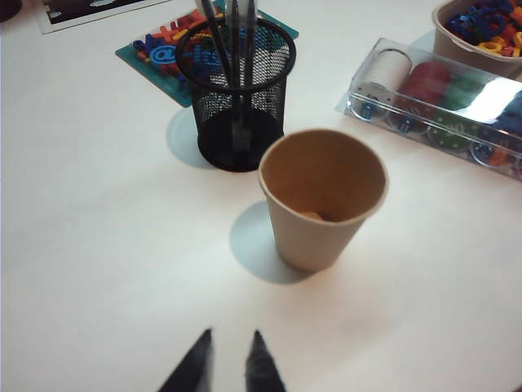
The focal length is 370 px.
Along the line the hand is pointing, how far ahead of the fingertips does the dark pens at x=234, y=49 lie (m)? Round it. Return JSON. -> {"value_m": 0.26}
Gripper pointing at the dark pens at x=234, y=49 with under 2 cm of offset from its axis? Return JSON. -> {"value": false}
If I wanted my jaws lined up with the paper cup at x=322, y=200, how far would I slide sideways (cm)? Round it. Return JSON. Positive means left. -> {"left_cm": -5}
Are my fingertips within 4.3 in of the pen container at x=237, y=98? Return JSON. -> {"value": false}
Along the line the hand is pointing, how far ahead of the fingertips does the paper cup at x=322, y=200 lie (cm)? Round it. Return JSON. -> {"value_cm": 19}
